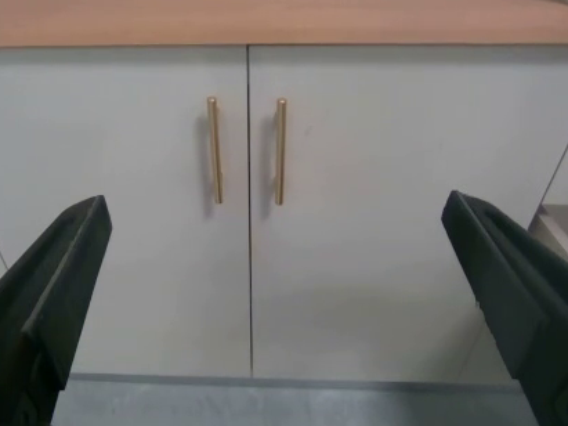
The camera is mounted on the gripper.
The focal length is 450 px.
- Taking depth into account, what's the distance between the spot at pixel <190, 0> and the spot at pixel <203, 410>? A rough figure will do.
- 749 millimetres.
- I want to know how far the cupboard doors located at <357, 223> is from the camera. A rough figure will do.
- 615 millimetres.
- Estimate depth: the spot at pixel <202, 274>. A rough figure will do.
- 666 millimetres.
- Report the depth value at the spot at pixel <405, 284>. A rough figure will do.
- 688 millimetres.
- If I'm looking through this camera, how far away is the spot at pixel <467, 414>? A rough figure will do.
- 922 millimetres.
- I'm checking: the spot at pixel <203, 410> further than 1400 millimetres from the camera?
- No.
